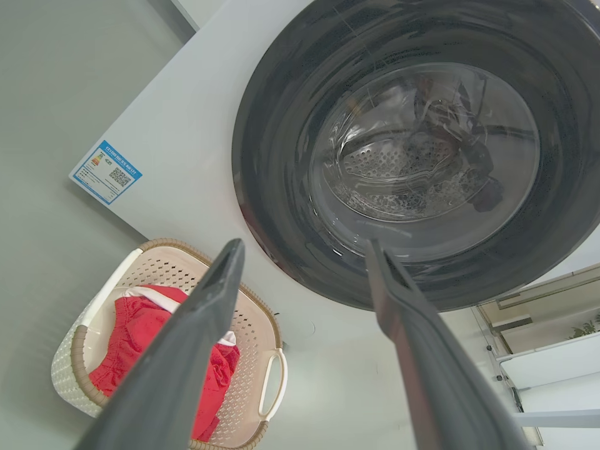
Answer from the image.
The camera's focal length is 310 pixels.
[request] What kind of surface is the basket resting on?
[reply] A smooth grey floor
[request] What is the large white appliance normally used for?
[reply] Washing clothes
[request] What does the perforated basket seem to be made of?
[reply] Plastic
[request] How much distance separates the camera from pixel (x=199, y=179) (cm)? Return JSON.
[reply] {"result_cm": 44.1}
[request] At what distance from the camera does the round door near (x=271, y=138) appear (cm)? Return JSON.
[reply] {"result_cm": 37.0}
